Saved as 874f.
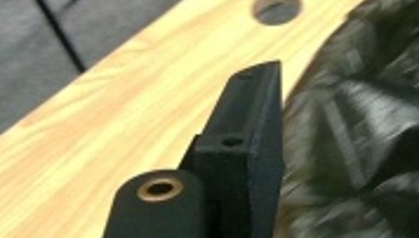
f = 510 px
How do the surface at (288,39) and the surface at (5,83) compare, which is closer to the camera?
the surface at (288,39)
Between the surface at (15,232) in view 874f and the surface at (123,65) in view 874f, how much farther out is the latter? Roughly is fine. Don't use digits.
seventy-five millimetres
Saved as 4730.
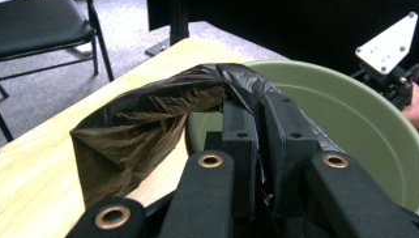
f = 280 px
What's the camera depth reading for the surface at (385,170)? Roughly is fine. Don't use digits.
two hundred seventy millimetres
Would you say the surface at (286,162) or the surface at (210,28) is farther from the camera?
the surface at (210,28)
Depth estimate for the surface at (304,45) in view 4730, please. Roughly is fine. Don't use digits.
one thousand four hundred thirty-one millimetres
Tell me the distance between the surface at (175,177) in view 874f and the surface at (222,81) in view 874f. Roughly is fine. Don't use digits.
three hundred eighty millimetres
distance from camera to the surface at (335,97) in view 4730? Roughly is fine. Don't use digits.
three hundred twenty-three millimetres
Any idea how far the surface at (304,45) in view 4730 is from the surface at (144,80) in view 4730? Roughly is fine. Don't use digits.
one thousand eighty-four millimetres
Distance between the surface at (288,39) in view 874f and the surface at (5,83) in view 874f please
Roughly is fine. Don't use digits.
one thousand one hundred forty-eight millimetres
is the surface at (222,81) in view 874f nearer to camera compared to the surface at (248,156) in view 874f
no
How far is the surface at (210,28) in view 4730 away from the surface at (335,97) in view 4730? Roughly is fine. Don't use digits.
one thousand seven hundred ten millimetres
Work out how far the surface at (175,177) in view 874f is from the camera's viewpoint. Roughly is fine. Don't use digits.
seventy-six millimetres
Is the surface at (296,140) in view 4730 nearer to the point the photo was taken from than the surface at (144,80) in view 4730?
yes
